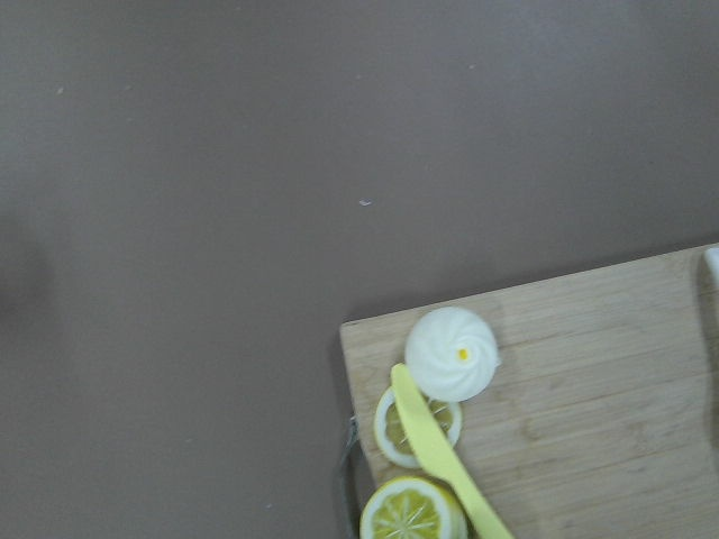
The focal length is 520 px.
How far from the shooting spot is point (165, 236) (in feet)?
1.20

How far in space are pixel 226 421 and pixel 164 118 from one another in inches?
8.63

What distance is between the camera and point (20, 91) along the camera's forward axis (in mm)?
371

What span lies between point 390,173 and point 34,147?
25.3 cm

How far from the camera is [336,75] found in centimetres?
38.7

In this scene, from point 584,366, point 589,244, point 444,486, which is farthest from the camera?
point 589,244

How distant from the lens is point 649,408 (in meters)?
0.36

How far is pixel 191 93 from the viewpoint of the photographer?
379 mm

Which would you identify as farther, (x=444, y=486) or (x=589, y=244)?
(x=589, y=244)

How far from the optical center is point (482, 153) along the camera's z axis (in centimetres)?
38.8

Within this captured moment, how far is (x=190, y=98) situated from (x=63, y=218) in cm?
12.3

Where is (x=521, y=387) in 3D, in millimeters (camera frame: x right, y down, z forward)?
(110, 79, 357)

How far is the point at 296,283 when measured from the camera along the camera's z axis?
0.37 m

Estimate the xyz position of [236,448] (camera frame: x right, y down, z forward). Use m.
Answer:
(-0.084, 0.120, 0.356)

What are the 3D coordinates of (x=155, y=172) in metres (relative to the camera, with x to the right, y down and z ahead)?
(-0.145, -0.071, 0.371)

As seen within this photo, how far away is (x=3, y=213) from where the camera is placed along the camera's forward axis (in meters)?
0.36

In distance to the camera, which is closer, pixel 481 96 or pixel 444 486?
pixel 444 486

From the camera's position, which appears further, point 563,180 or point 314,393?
point 563,180

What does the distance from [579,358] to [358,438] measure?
0.16m

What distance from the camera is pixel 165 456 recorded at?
35.2cm

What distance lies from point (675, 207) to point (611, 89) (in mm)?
102

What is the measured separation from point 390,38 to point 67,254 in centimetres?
28.0

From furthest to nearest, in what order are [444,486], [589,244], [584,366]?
1. [589,244]
2. [584,366]
3. [444,486]
